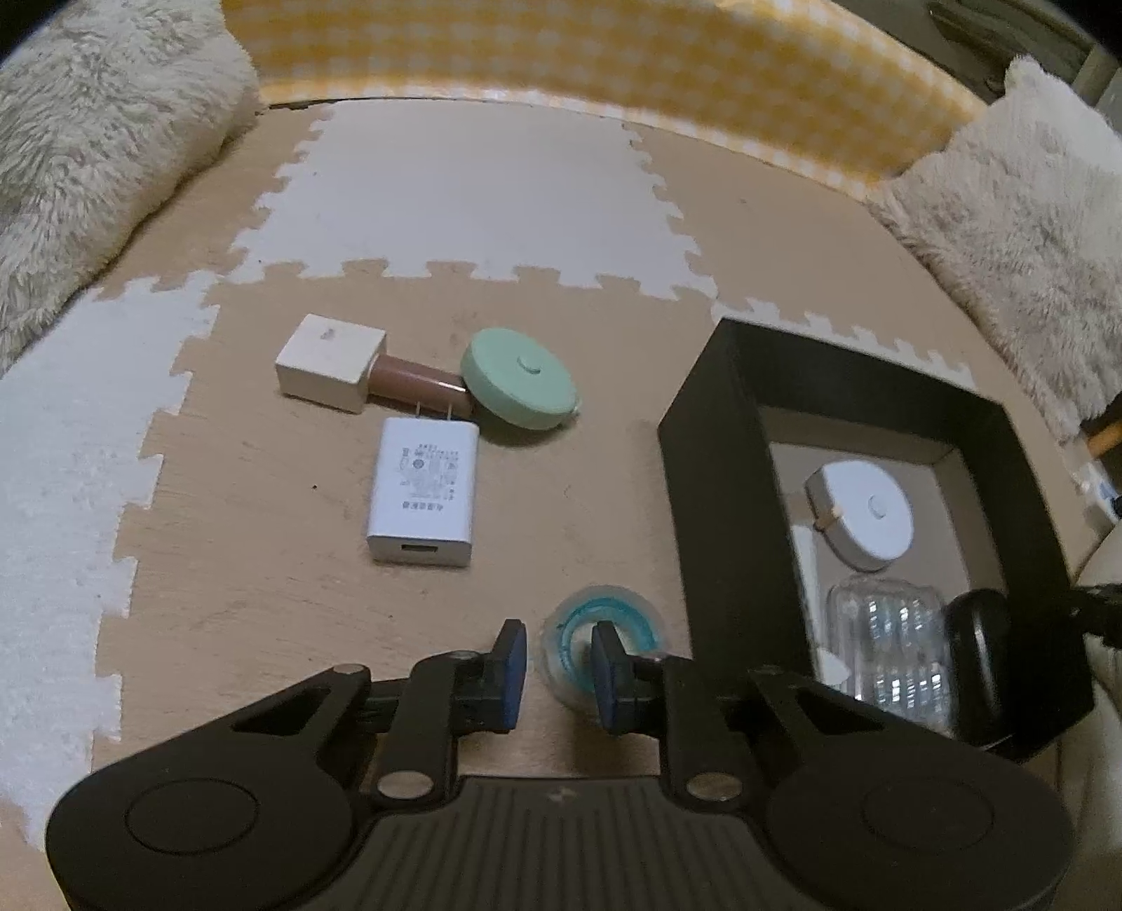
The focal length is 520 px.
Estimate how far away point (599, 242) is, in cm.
29.5
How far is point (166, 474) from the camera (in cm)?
17.2
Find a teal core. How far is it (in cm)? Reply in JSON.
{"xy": [566, 635], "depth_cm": 17.3}
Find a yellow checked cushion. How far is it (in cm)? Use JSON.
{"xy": [597, 64], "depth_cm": 35.7}
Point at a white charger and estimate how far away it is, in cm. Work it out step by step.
Position in the image: (423, 491)
Endpoints: (417, 564), (429, 418)
Size in the image = sqrt((429 - 417)**2 + (564 - 418)**2) = 146 px
True size ~ 5.2 cm
Distance from the camera = focal length * true size / size in the image = 520 * 5.2 / 146 = 18.5 cm
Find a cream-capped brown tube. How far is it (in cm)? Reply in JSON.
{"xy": [336, 365], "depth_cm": 18.9}
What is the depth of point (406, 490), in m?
0.168
